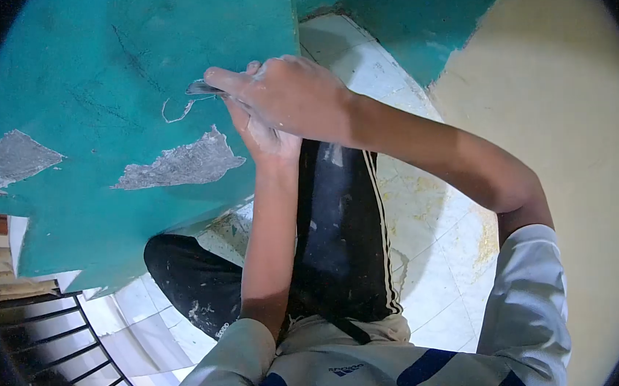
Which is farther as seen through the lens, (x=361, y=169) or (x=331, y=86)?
(x=361, y=169)

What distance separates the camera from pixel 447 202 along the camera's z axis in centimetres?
78.4

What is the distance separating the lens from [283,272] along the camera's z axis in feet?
1.042

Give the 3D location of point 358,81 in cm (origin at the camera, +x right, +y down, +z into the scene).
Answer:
(20.5, -47.8, 86.0)

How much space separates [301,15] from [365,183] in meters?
1.042

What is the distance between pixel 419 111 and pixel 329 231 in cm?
75.0

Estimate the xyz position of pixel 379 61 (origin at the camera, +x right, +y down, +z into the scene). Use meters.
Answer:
(0.316, -0.603, 0.870)

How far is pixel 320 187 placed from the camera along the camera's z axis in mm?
401

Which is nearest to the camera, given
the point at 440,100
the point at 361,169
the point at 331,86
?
the point at 331,86

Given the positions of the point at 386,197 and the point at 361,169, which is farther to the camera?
the point at 386,197

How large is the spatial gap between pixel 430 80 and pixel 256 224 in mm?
904

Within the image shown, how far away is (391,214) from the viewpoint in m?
0.782

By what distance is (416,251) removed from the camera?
2.496ft

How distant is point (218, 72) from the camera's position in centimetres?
16.1

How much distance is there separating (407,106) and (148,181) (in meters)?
0.933

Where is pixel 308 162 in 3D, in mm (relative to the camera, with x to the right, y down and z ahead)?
(-2, -56, 412)

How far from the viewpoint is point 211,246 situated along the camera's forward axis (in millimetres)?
792

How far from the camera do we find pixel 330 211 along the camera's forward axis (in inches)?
15.56

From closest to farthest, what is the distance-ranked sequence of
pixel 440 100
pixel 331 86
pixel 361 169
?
pixel 331 86 < pixel 361 169 < pixel 440 100

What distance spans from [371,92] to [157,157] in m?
0.836

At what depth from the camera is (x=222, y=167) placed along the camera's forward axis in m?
0.425

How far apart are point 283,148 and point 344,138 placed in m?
0.084
